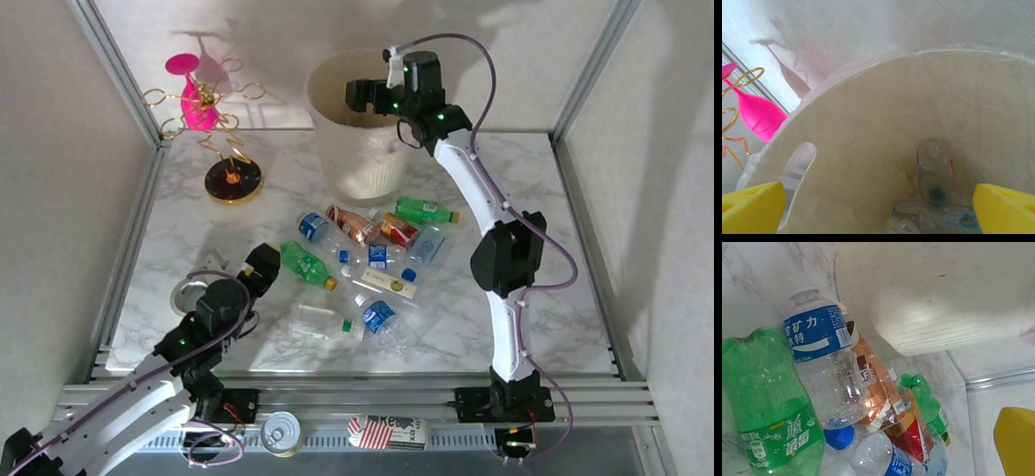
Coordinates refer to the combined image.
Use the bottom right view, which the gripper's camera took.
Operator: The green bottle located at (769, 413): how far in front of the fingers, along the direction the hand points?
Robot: approx. 8.2 cm
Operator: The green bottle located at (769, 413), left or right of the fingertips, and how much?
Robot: left 5.7 cm
